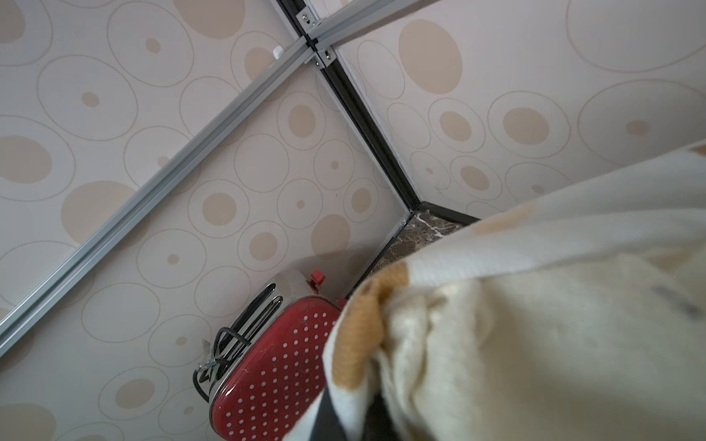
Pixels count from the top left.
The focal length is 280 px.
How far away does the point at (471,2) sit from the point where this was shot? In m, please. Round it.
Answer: 0.30
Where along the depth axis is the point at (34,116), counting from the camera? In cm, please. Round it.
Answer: 36
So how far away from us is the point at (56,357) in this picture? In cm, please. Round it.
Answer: 44
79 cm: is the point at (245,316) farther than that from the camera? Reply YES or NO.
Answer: NO
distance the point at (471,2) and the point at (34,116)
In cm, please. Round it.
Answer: 55
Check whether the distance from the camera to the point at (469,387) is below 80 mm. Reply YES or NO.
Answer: YES
